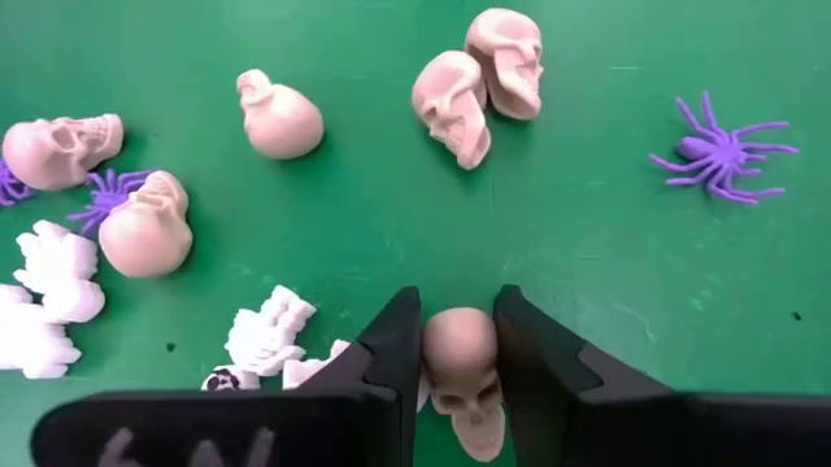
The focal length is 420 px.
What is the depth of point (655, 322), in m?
0.10
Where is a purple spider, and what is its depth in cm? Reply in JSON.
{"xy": [717, 153], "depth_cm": 10.3}
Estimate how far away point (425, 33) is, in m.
0.12
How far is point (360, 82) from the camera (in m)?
0.12
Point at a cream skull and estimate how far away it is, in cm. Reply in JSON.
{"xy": [53, 149], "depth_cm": 9.8}
